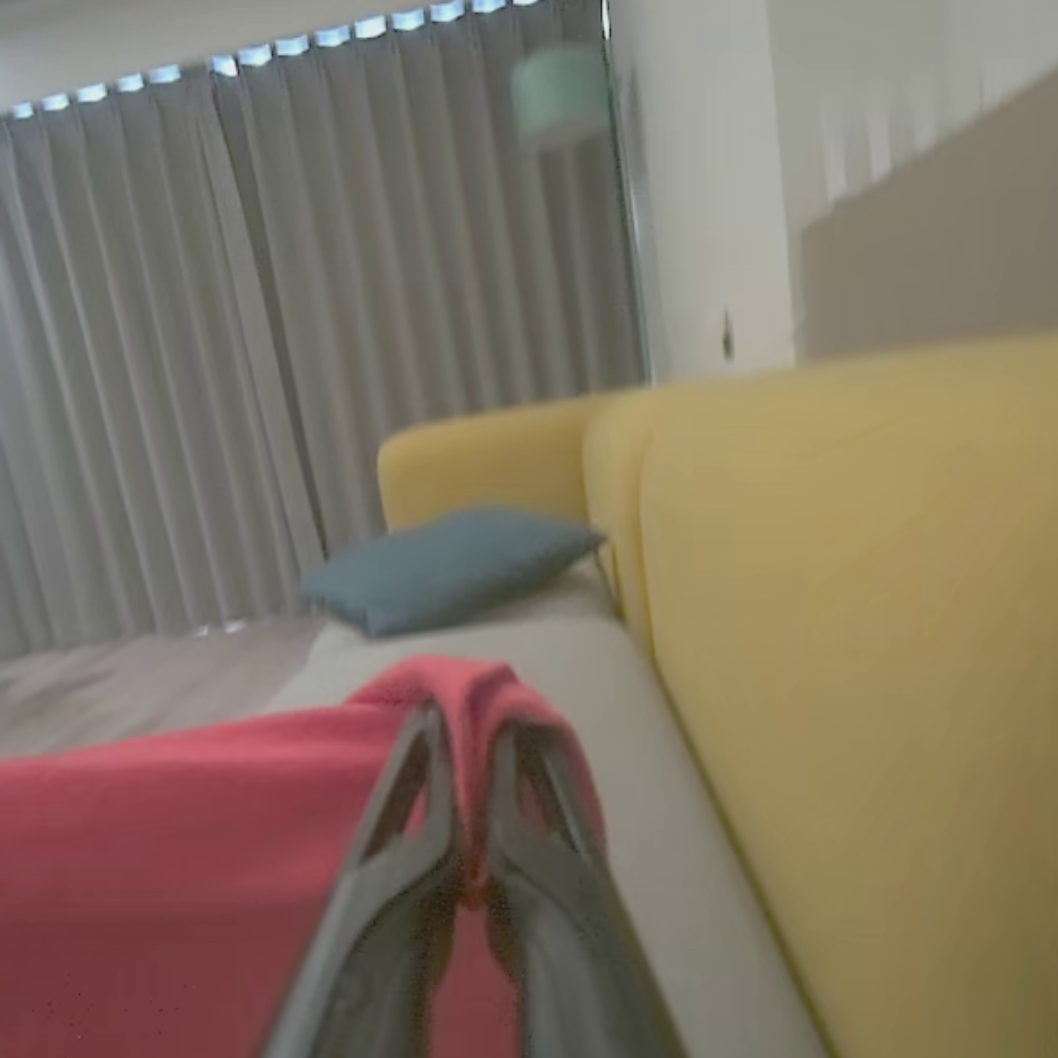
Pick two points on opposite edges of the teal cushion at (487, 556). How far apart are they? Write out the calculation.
Actual span ≈ 48.6 cm
Endpoints: (330, 612), (579, 524)
Span in the image = √((579 − 330)² + (612 − 524)²) = 264 px
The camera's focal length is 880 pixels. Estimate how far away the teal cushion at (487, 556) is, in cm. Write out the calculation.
Distance = focal length × actual span / span in the image = 880 × 48.6 / 264 = 162.0 cm
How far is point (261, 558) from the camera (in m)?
3.67
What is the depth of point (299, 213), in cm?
334.6
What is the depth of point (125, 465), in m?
3.63
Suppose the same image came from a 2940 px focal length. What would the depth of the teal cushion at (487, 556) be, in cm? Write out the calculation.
Distance = focal length × actual span / span in the image = 2940 × 48.6 / 264 = 541.2 cm
